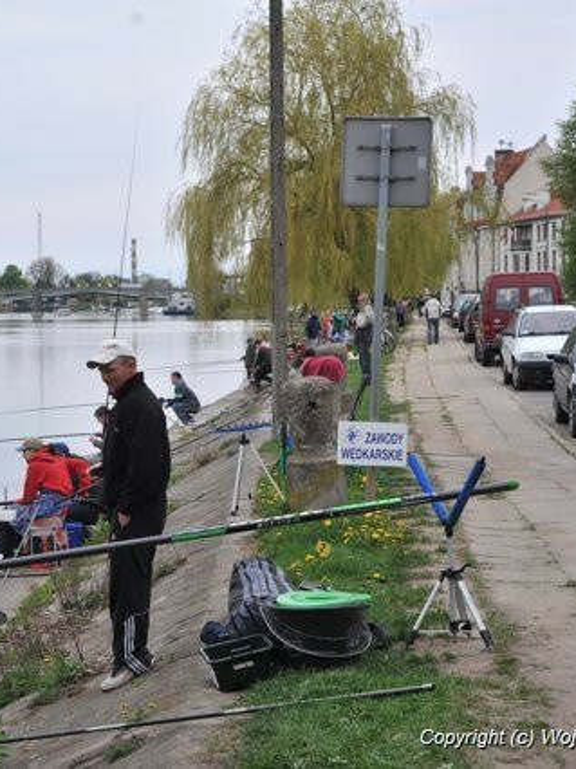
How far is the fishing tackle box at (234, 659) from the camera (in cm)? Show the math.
Edge pixels: (209, 670), (275, 655)
True size ~ 34.0 cm
Apparent size = sqrt((275 - 209)**2 + (670 - 655)**2) = 68 px
Focal length ~ 1480 px
Depth = focal length * true size / apparent size = 1480 * 34.0 / 68 = 740.0 cm
